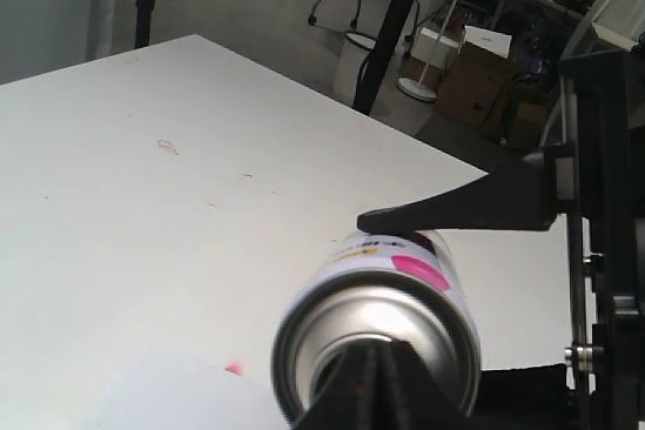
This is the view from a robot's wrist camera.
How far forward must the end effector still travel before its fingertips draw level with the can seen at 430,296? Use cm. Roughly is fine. 3 cm ahead.
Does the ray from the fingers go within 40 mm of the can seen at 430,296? Yes.
